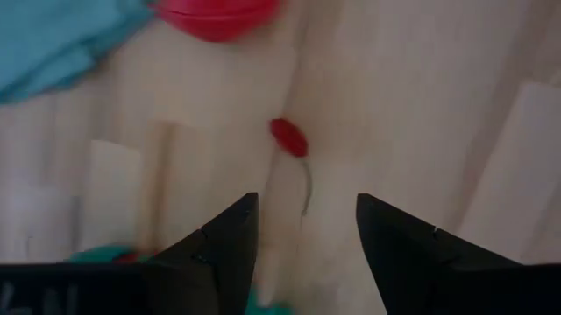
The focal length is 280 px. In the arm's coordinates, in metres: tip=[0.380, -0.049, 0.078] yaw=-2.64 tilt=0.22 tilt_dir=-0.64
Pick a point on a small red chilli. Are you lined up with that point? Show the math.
Small red chilli: pixel (291, 140)
Going straight down, the gripper lands at: (309, 168)
Error right in the picture ~ -0.012 m
Error up in the picture ~ 0.020 m
Picture right, in the arm's axes = (cos(yaw), sin(yaw)) = (cos(-2.64), sin(-2.64)) = (-0.877, -0.481)
Picture up, in the arm's axes = (-sin(yaw), cos(yaw)) = (0.481, -0.877)
Move = error right * picture right + error up * picture up = -0.012 * (-0.877, -0.481) + 0.020 * (0.481, -0.877) = (0.020, -0.012) m
Goal = tip + move = (0.380, -0.049) + (0.020, -0.012) = (0.400, -0.061) m
Distance to move = sqrt(0.020**2 + (-0.012)**2) = 0.023 m
Lined up (within 0.02 m)? 0.023 >= 0.02, so no
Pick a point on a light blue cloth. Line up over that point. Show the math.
Light blue cloth: pixel (59, 33)
Going straight down, the gripper lands at: (309, 168)
Error right in the picture ~ -0.161 m
Error up in the picture ~ 0.089 m
Picture right, in the arm's axes = (cos(yaw), sin(yaw)) = (cos(-2.64), sin(-2.64)) = (-0.877, -0.481)
Picture up, in the arm's axes = (-sin(yaw), cos(yaw)) = (0.481, -0.877)
Move = error right * picture right + error up * picture up = -0.161 * (-0.877, -0.481) + 0.089 * (0.481, -0.877) = (0.184, -0.001) m
Goal = tip + move = (0.380, -0.049) + (0.184, -0.001) = (0.564, -0.050) m
Distance to move = sqrt(0.184**2 + (-0.001)**2) = 0.184 m
Already lined up (within 0.02 m)? 0.184 >= 0.02, so no
